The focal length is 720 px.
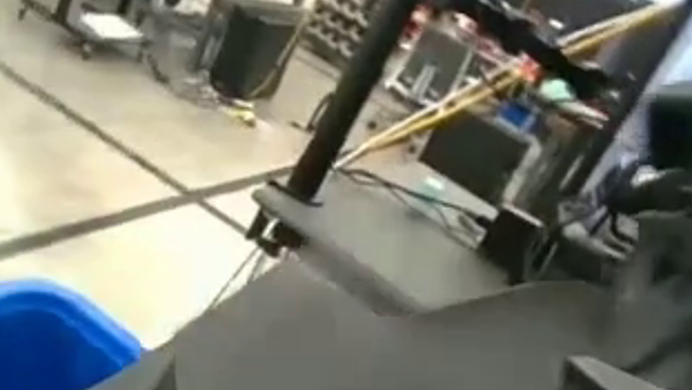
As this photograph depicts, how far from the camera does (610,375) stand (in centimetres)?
9.7

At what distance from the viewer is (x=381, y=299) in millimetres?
988

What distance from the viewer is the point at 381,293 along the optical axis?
0.988 metres

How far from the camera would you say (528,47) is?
1128 millimetres

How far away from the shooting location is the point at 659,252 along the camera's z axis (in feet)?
0.978
